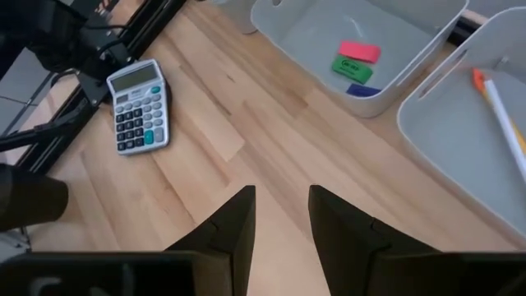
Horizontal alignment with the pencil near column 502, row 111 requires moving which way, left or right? Right, that's it.
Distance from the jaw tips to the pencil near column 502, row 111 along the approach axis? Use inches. Around 6.1 in forward.
